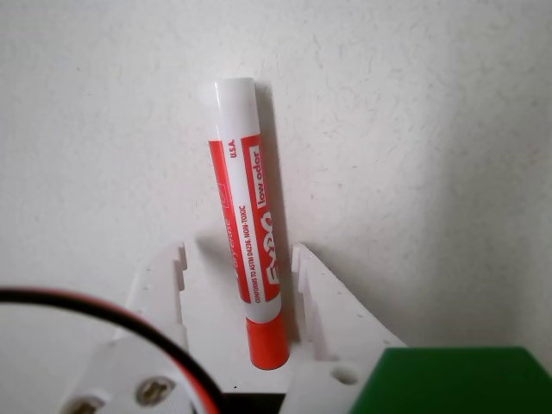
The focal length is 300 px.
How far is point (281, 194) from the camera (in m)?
0.12
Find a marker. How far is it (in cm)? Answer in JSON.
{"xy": [236, 151], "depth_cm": 9.4}
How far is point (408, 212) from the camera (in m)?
0.11
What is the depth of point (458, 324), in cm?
12.3
